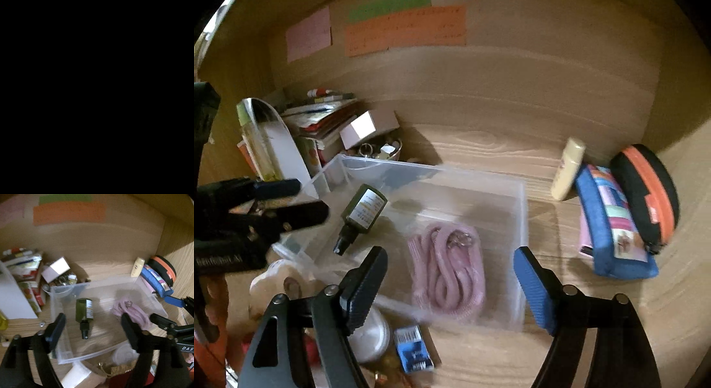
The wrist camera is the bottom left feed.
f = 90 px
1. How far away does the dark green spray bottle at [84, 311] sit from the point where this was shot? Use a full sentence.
In camera coordinates, the dark green spray bottle at [84, 311] has a depth of 7.6 inches.
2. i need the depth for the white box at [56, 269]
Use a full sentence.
The z-distance from the camera to the white box at [56, 269] is 8.1 inches.
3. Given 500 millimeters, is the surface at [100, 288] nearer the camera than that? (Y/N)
Y
